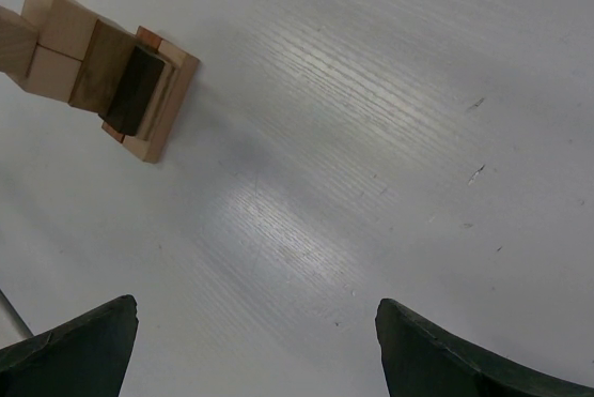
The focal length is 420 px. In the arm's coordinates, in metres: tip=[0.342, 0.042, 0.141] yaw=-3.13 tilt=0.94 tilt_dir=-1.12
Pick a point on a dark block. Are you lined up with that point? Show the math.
Dark block: pixel (141, 74)
Going straight down, the gripper lands at: (369, 274)
Offset right in the picture ~ -0.149 m
Offset up in the picture ~ 0.137 m
Picture right, in the arm's axes = (cos(yaw), sin(yaw)) = (cos(-3.13), sin(-3.13)) = (-1.000, -0.012)
Picture up, in the arm's axes = (-sin(yaw), cos(yaw)) = (0.012, -1.000)
Move = offset right * picture right + offset up * picture up = -0.149 * (-1.000, -0.012) + 0.137 * (0.012, -1.000) = (0.151, -0.135) m
New position = tip + move = (0.342, 0.042) + (0.151, -0.135) = (0.493, -0.093) m
Length of the move = sqrt(0.151**2 + (-0.135)**2) = 0.203 m
Lined up (within 0.02 m)? 0.203 >= 0.02, so no
